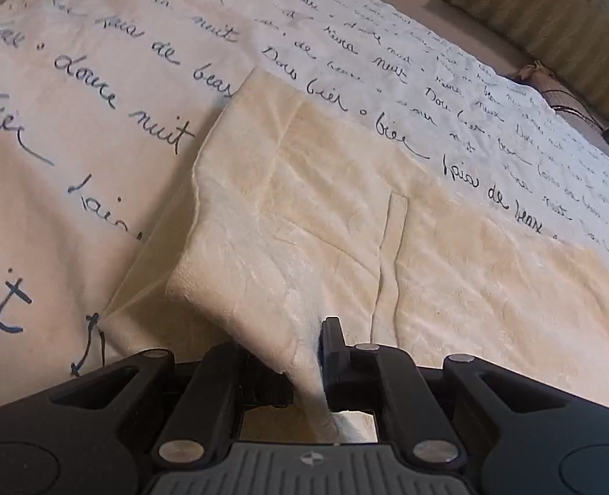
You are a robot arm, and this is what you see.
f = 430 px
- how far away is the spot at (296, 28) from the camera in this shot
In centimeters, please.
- Close to 39 centimeters.
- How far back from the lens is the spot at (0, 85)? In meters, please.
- Looks like 0.17 meters.
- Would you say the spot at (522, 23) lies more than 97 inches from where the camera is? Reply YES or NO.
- NO
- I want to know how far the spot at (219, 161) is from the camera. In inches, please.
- Looks like 8 inches.
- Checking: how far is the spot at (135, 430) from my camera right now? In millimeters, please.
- Approximately 71 millimeters.
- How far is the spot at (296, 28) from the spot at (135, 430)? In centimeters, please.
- Estimated: 41 centimeters.
